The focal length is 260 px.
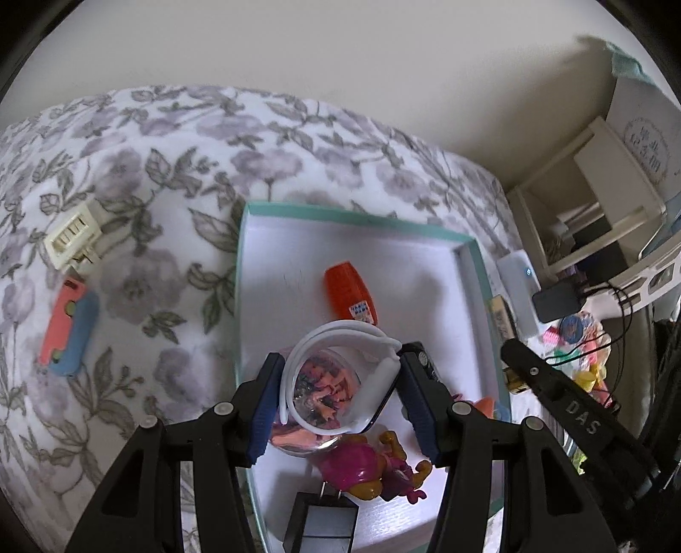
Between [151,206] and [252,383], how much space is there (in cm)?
18.3

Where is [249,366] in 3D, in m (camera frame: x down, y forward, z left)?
(0.049, 0.163, 0.060)

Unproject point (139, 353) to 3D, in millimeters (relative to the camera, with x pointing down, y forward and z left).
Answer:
(42, 138, 137)

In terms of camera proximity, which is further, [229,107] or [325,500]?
[229,107]

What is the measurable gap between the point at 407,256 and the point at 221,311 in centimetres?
17.0

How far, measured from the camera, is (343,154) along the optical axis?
0.874 feet

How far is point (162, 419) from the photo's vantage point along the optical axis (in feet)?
0.426

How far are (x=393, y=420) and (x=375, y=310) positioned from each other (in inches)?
3.46

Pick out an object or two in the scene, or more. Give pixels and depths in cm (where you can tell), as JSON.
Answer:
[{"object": "black cube", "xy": [319, 528]}, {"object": "teal-rimmed white tray", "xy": [358, 217], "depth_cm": 20.8}, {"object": "cream plug block", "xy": [75, 240]}, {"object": "white smartwatch", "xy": [377, 383], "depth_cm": 10.7}, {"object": "orange glue bottle", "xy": [351, 296], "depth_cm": 18.5}]

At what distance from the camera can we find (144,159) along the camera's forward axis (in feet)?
0.589

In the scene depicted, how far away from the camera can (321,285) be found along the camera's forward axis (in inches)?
7.93

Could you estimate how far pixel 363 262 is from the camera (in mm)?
222

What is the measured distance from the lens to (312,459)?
0.154 m

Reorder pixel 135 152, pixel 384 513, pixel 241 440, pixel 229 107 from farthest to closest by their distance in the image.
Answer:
pixel 229 107, pixel 135 152, pixel 384 513, pixel 241 440

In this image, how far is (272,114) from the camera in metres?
0.253

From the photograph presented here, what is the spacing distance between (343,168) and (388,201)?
0.196 ft

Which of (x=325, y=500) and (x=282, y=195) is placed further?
(x=282, y=195)

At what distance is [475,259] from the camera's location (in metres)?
0.252
